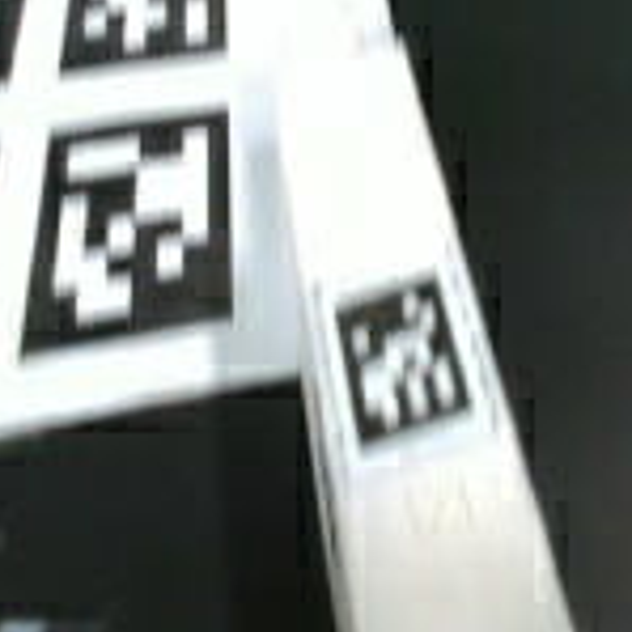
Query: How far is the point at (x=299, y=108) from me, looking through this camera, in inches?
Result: Looks like 5.7 in.
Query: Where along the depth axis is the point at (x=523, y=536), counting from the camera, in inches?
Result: Estimated at 3.9 in.
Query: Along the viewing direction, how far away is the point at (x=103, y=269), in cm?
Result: About 16.9 cm from the camera.
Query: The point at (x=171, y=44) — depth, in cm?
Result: Around 20.6 cm.
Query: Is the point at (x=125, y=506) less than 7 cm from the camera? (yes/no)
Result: no
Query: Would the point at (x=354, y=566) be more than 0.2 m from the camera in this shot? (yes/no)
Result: no
